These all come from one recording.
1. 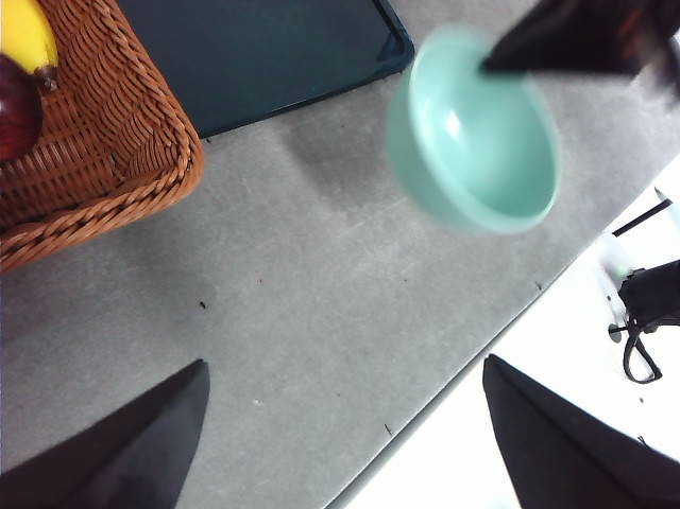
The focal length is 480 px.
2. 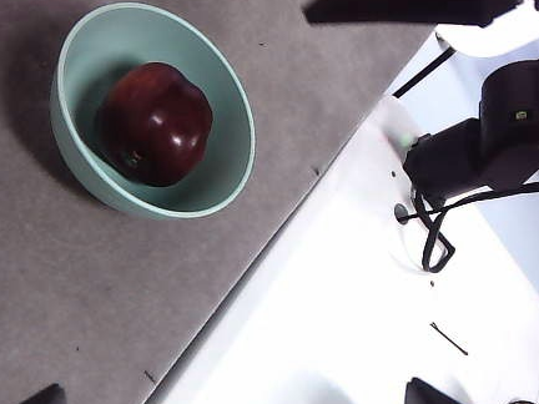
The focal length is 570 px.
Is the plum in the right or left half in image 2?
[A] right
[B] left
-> B
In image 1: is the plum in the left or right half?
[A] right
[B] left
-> B
